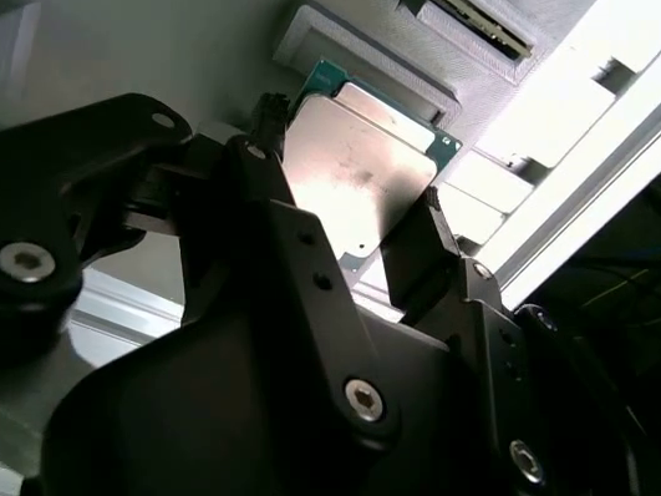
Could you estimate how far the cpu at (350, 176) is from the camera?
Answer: ~0.143 m.
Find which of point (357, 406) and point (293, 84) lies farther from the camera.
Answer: Point (293, 84).
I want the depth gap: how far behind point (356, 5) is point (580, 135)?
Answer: ~0.035 m.
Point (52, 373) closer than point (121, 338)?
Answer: Yes.
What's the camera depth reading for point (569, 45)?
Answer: ~0.162 m.
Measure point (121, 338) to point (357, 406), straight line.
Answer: ~0.201 m.
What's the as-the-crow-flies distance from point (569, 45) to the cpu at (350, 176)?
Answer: ~0.086 m.
